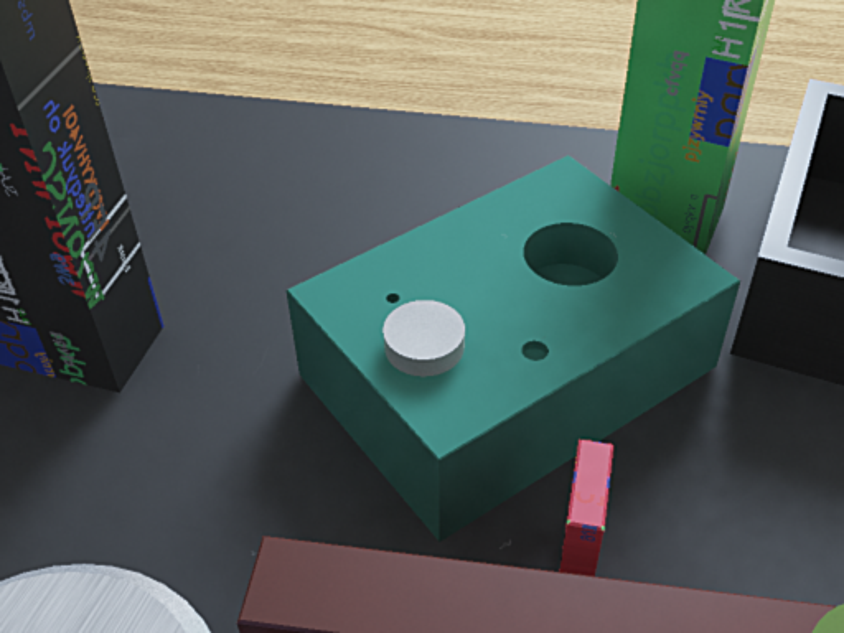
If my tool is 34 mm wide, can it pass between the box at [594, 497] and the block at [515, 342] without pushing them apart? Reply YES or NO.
NO
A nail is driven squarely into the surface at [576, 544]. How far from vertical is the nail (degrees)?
roughly 90 degrees
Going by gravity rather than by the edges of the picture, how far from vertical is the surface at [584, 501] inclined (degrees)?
roughly 90 degrees
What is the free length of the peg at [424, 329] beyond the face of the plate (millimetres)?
roughly 8 mm
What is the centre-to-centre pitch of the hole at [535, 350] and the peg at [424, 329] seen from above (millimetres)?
roughly 36 mm
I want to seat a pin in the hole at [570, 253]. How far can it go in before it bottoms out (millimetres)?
roughly 21 mm
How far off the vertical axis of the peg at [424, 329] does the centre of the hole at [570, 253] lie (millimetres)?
roughly 69 mm
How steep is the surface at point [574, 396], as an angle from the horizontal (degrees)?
roughly 90 degrees
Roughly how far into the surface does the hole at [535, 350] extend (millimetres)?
roughly 4 mm
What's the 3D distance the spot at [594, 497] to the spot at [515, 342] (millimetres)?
roughly 68 mm
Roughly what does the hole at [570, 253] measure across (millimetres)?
roughly 34 mm
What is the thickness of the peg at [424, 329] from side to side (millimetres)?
roughly 26 mm
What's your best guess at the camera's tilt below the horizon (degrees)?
roughly 46 degrees
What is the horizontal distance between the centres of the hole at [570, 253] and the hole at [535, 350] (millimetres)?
roughly 50 mm
